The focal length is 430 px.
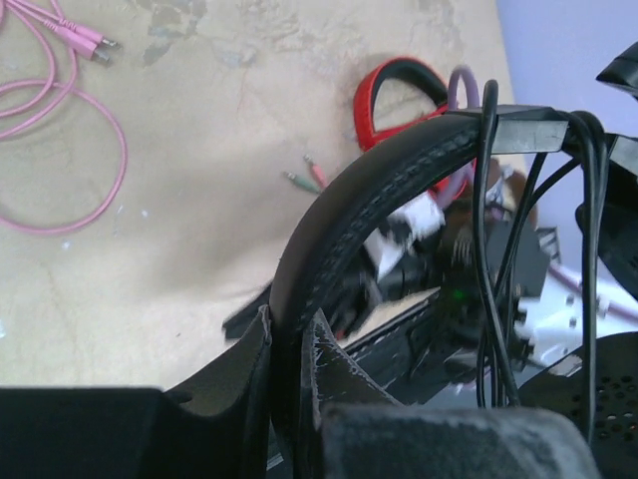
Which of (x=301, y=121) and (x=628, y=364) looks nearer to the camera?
(x=628, y=364)

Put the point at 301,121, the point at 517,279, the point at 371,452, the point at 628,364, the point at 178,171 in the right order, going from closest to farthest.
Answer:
the point at 371,452 → the point at 628,364 → the point at 517,279 → the point at 178,171 → the point at 301,121

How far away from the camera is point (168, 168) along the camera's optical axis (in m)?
0.416

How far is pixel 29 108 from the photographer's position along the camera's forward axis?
35.3cm

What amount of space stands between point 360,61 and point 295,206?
20.7 centimetres

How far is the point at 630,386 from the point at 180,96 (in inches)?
16.26

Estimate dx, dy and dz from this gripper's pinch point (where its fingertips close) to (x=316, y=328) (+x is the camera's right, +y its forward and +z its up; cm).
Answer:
(0.7, -2.8, 0.2)

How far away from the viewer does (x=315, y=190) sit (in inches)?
20.04

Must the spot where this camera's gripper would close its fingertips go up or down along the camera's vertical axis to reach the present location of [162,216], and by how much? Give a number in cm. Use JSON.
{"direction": "up", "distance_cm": 4.9}

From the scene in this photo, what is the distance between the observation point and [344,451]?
31mm

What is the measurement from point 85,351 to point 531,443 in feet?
1.388

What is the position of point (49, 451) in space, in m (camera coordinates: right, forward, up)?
(-0.020, 0.031, -0.015)

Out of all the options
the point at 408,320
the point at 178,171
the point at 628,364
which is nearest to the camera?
the point at 628,364

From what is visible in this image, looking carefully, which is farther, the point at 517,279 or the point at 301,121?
the point at 301,121

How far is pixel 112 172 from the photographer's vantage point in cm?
38.9

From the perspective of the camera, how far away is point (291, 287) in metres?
0.114

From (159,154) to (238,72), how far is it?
124mm

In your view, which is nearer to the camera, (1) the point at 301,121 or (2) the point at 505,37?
(1) the point at 301,121

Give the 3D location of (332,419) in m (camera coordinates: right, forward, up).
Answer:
(0.001, 0.032, -0.014)

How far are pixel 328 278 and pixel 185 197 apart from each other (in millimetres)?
345

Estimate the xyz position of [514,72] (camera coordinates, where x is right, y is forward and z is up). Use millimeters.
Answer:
(339, 739, 289)

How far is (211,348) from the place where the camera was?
44.4 cm

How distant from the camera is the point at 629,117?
0.628 m

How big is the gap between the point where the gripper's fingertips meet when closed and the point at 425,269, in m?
0.207

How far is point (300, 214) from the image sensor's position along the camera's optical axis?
19.62 inches

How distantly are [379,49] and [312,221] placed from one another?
0.508 metres

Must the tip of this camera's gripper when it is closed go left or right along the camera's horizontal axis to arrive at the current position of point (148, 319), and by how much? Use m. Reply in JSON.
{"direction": "left", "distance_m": 0.156}
